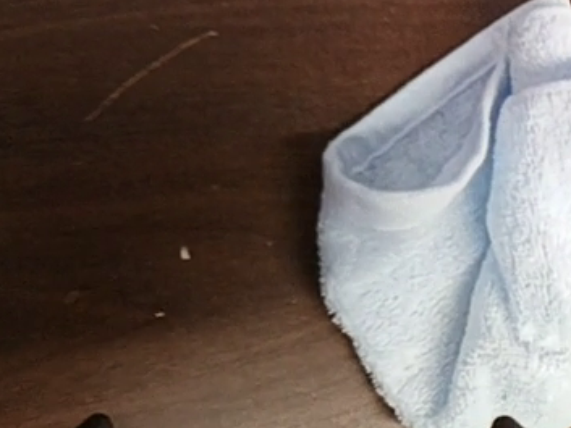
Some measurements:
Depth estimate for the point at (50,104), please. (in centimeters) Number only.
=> 16.4
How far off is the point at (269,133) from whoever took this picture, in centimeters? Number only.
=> 18.6
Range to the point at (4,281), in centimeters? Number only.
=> 15.6
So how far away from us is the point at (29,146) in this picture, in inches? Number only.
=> 6.4
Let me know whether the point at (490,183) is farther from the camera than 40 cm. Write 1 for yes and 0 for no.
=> 0
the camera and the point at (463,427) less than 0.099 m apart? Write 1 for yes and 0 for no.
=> 0
